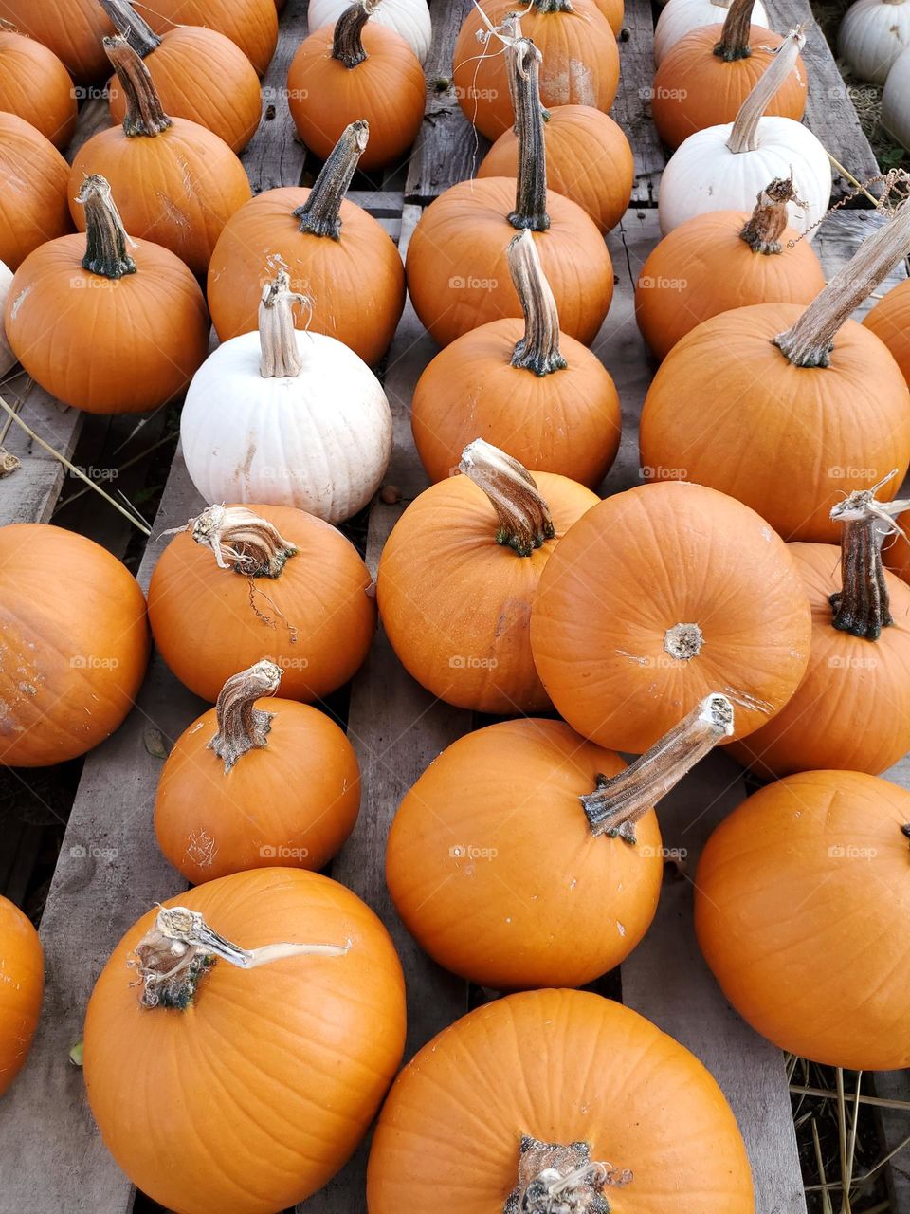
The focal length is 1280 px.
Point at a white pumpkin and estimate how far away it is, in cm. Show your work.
Location: (285, 419)
Edge pixels: (217, 349), (368, 499)
Size in the image = √((368 - 217)² + (499 - 349)²) = 213 px
Actual size ≈ 21.2 cm
Distance = focal length · actual size / size in the image = 1280 · 21.2 / 213 = 127.4 cm
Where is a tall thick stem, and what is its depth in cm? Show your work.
Location: (657, 770)
Edge pixels: (591, 831), (731, 703)
Size in the image = √((731 - 591)² + (831 - 703)²) = 190 px
Actual size ≈ 13.6 cm
Distance = focal length · actual size / size in the image = 1280 · 13.6 / 190 = 91.6 cm
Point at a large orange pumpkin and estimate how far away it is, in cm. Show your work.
Location: (668, 615)
Edge pixels: (536, 653), (797, 578)
Size in the image = √((797 - 536)² + (653 - 578)²) = 272 px
Actual size ≈ 21.2 cm
Distance = focal length · actual size / size in the image = 1280 · 21.2 / 272 = 99.8 cm
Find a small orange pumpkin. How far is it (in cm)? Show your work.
Location: (263, 601)
Edge pixels: (148, 589), (373, 614)
Size in the image = √((373 - 148)² + (614 - 589)²) = 226 px
Actual size ≈ 20.7 cm
Distance = focal length · actual size / size in the image = 1280 · 20.7 / 226 = 117.2 cm
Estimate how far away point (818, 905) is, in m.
0.96
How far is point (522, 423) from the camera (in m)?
1.25
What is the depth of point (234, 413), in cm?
125.0
